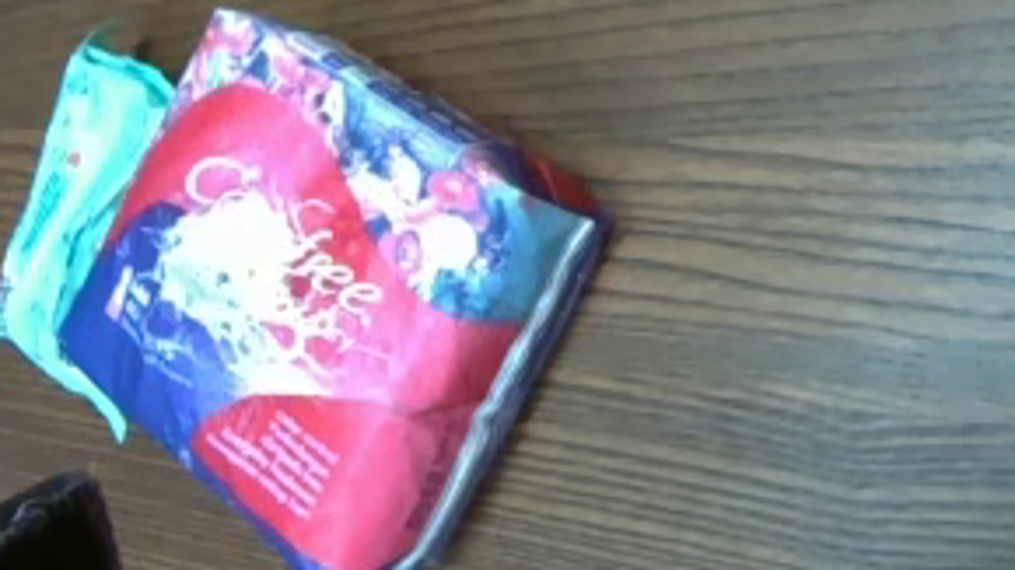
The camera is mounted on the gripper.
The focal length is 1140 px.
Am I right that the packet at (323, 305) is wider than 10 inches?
No.
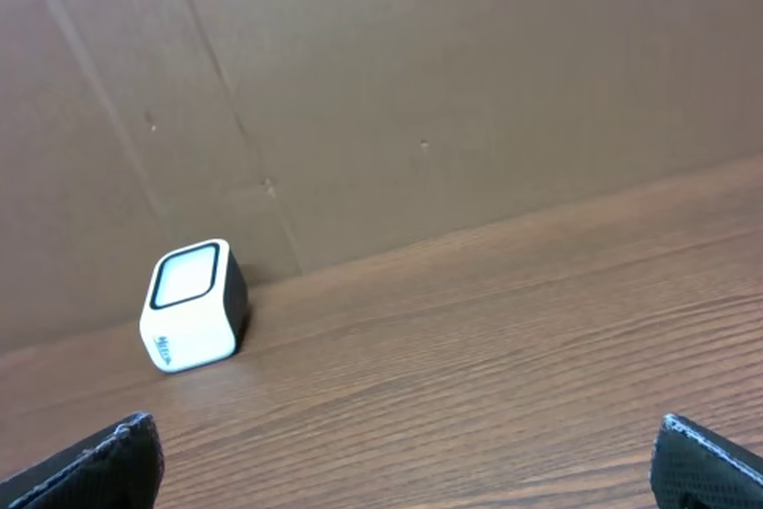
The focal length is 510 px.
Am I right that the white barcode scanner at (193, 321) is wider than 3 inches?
Yes.
